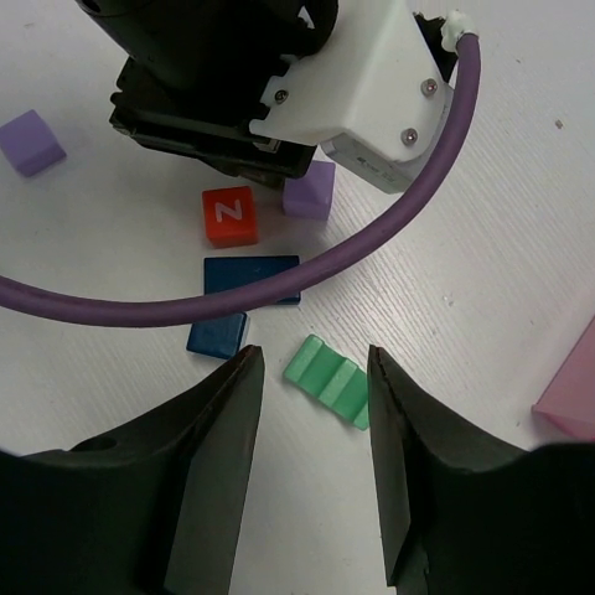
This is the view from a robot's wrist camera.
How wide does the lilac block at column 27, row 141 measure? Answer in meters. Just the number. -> 0.032
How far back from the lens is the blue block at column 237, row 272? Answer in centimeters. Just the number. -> 30.3
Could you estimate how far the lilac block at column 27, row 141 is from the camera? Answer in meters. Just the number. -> 0.303
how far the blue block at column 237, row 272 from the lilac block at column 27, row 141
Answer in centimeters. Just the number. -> 15.7
